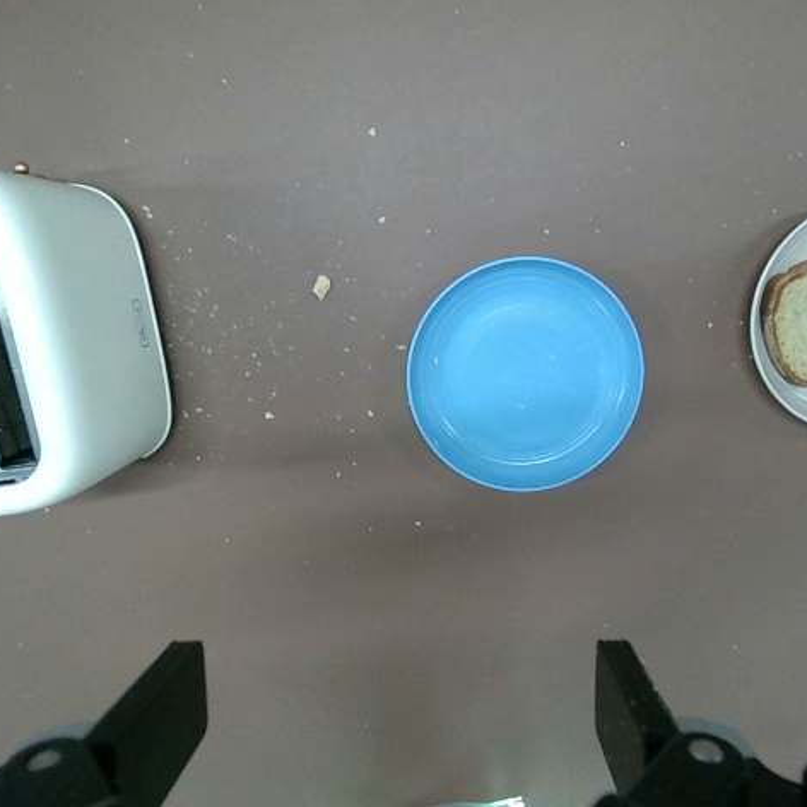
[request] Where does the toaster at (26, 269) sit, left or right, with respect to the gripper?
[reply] left
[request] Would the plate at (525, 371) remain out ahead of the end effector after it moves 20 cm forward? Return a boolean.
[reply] True
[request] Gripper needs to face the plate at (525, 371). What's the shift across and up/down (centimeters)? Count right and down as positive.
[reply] (7.9, -5.4)
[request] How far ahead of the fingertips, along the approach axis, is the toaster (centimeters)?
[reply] 24.9
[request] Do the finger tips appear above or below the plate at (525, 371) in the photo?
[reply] Below
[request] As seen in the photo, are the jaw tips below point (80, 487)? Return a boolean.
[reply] True
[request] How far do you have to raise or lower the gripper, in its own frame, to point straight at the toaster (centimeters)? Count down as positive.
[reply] -12.4
